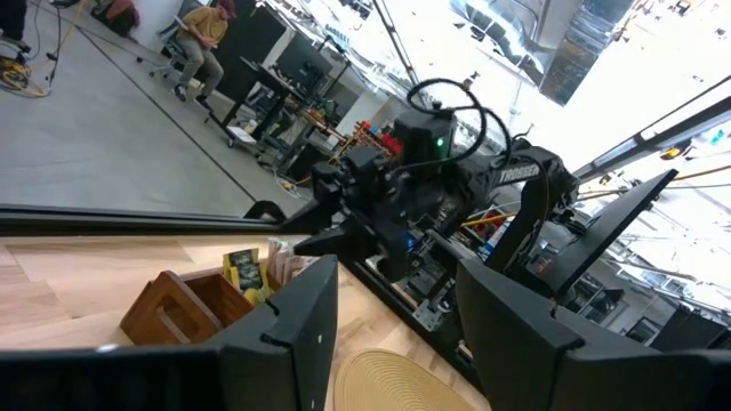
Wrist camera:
how far ahead of the gripper tips is the tray at pixel (187, 307) along its axis About 16.3 cm along the axis.
how far ahead of the gripper tips is the sachet at pixel (243, 272) along its axis About 25.8 cm along the axis.
Where do I need to move, side to side and up and down, to be pointing at the tray at pixel (187, 307)? The move is 16.1 cm to the left and 12.6 cm down.
